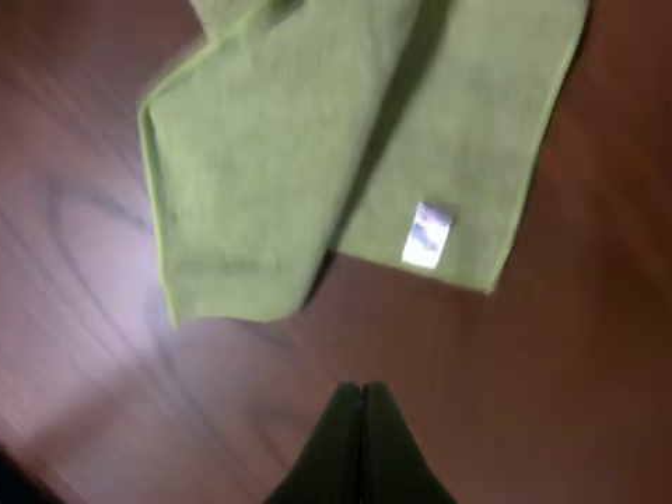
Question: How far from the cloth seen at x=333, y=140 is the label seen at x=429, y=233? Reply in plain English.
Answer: approx 7.7 cm

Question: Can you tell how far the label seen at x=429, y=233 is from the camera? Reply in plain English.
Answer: The camera is 26.2 cm from the label seen at x=429, y=233.

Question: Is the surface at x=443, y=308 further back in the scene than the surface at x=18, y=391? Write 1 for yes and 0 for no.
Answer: 0

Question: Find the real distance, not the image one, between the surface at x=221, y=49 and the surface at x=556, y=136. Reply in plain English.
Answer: Best guess: 19.6 cm.

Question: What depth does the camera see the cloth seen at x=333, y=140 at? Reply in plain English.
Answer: 26.1 cm or so.

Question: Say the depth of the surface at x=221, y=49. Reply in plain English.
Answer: About 26.2 cm.

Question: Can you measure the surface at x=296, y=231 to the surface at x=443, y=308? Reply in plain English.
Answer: That's roughly 9.9 cm.

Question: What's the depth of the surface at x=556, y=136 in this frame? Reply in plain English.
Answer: Somewhere near 24.8 cm.

